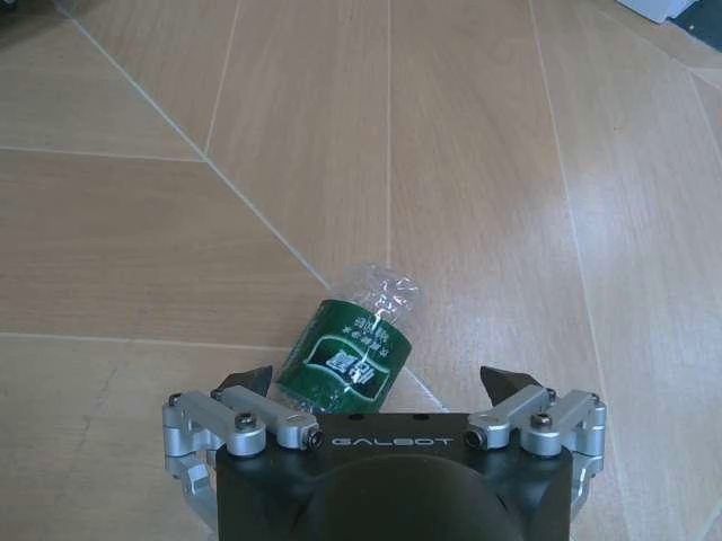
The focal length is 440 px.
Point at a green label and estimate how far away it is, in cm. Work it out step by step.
Position in the image: (344, 363)
Opposite edges: (301, 337), (391, 386)
Apparent size = √((391 - 301)² + (386 - 337)²) = 102 px
Real size ≈ 5.4 cm
Distance = focal length · real size / apparent size = 440 · 5.4 / 102 = 23.3 cm
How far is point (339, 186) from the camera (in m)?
0.336
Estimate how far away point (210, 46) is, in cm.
38.3
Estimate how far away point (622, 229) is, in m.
0.340
